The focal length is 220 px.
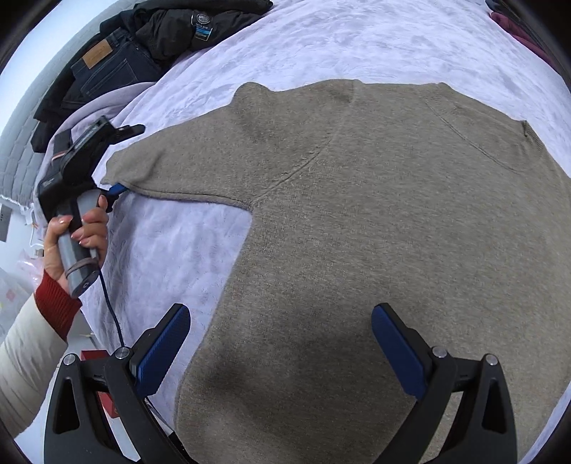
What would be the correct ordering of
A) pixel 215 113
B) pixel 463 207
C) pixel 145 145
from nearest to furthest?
pixel 463 207
pixel 215 113
pixel 145 145

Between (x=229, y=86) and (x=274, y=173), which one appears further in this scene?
(x=229, y=86)

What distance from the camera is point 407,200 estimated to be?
148 mm

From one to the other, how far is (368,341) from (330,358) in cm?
2.9

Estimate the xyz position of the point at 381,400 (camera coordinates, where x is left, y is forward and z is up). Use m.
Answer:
(-0.070, 0.111, -0.109)

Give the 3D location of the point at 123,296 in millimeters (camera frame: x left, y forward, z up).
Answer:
(212, 236, -71)

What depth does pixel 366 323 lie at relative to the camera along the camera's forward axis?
0.134m

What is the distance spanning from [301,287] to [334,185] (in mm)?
86

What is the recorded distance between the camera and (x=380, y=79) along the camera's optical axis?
190 mm

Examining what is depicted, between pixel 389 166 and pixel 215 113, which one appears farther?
pixel 215 113

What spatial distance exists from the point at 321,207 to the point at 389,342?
0.113 m

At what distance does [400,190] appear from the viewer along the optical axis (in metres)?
0.151

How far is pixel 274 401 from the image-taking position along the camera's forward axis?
136 mm

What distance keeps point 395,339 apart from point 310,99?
242 mm

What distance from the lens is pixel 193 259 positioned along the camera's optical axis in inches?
8.17

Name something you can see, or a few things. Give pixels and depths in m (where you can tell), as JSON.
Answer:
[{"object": "bed", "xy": [171, 257], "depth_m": 0.219}, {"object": "black jacket", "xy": [186, 25]}, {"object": "beige sweater", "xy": [375, 232], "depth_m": 0.150}]

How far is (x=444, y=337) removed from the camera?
10.9cm

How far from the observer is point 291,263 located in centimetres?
16.5
